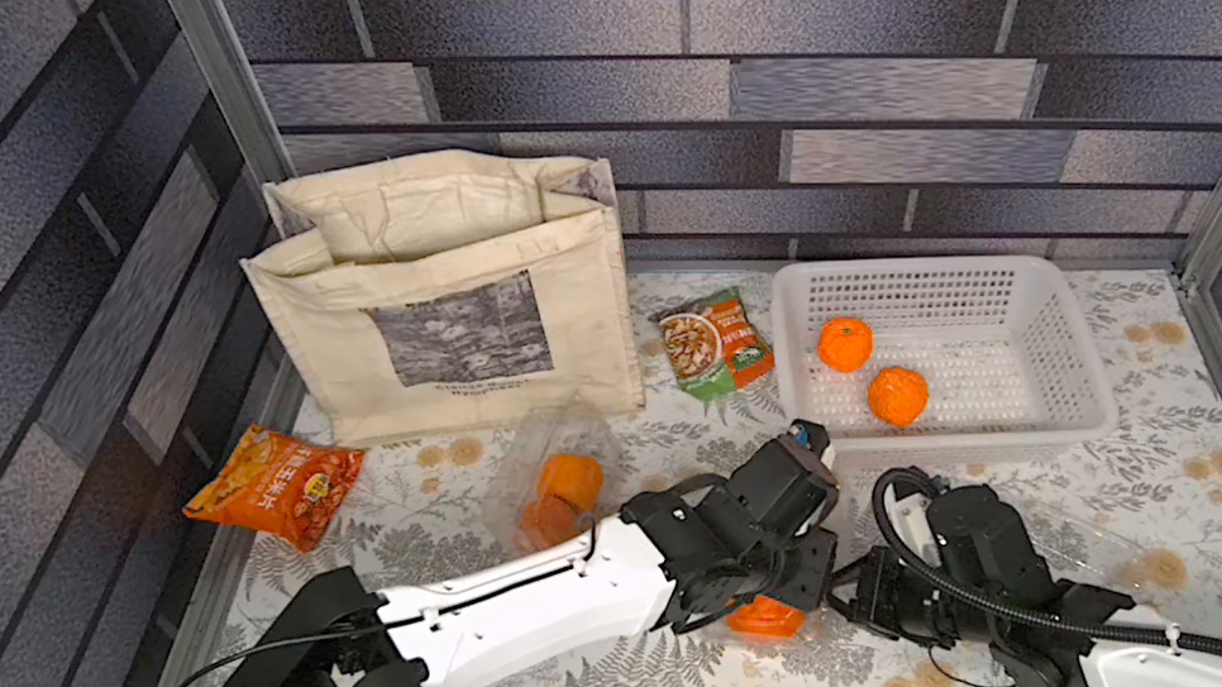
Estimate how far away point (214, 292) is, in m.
1.025
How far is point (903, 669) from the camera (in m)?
0.894
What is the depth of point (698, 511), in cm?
66.3
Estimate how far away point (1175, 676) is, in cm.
56.1
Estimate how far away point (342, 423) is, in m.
1.066
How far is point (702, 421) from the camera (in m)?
1.082
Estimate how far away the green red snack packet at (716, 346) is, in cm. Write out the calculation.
True size ≈ 12.6 cm
Opposite edges: (694, 303), (738, 390)
Apparent size = √((738 - 694)² + (390 - 303)²) = 97 px
Focal length ≈ 920 px
Distance from the camera = focal length · true size / apparent size = 920 · 12.6 / 97 = 119.5 cm
